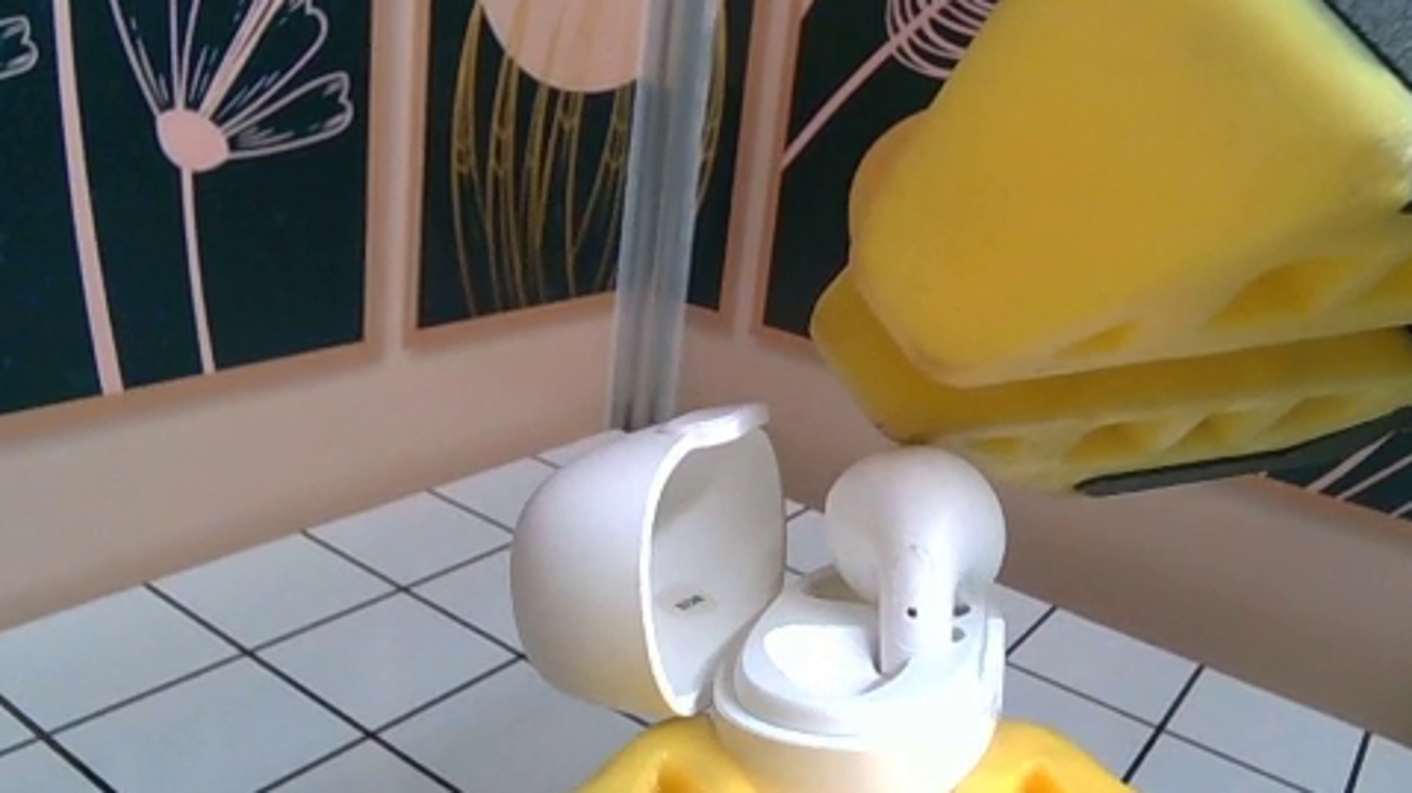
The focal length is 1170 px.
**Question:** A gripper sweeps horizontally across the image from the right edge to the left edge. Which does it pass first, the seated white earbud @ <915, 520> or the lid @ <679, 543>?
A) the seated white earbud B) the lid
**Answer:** A) the seated white earbud

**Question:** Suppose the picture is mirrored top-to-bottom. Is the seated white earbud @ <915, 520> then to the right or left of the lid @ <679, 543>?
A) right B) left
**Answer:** A) right

